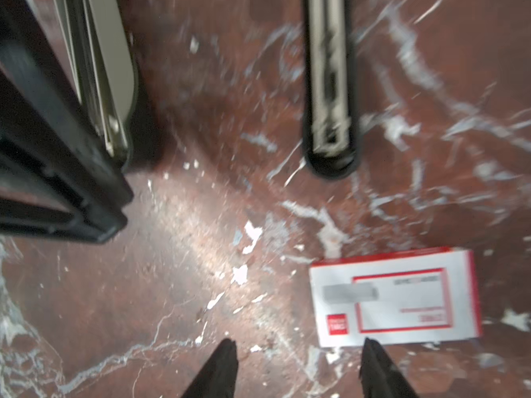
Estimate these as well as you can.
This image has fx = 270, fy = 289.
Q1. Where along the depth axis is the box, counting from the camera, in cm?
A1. around 13.1 cm

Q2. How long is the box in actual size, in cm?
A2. around 7.7 cm

